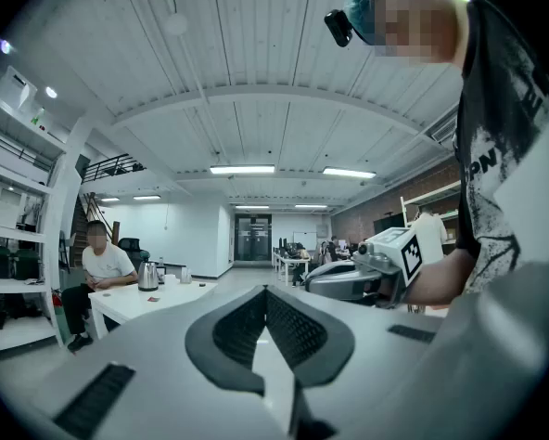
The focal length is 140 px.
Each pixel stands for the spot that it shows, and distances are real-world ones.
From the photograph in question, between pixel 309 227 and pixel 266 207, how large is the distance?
1.794m

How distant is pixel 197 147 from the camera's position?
2.258 meters

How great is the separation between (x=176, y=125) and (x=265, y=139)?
4.980ft

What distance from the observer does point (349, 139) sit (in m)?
2.201

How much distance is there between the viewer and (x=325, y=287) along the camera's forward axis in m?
0.180

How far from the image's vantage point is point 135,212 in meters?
3.888

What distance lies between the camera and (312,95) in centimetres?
127.8

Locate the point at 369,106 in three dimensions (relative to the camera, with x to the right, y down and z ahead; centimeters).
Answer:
(129.9, -151.0, 136.8)

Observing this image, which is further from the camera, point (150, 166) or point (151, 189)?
point (151, 189)

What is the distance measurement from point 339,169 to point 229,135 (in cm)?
215.1

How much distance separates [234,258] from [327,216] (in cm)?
394.4

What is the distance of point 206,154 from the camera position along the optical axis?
2519 mm

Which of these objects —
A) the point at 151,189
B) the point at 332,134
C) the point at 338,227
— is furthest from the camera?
the point at 338,227

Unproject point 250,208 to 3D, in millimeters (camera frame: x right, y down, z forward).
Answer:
(-870, -429, 5069)

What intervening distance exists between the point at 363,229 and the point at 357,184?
164.6cm

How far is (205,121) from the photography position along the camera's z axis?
1.711 metres

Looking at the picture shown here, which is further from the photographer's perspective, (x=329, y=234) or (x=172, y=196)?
(x=329, y=234)

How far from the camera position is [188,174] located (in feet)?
10.181

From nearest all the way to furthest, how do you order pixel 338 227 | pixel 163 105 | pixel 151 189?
pixel 163 105, pixel 151 189, pixel 338 227

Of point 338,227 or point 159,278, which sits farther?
point 338,227

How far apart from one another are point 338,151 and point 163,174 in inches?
155.49

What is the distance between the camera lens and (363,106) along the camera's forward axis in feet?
4.438

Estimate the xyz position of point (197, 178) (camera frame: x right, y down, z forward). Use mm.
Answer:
(-1925, -1037, 3113)
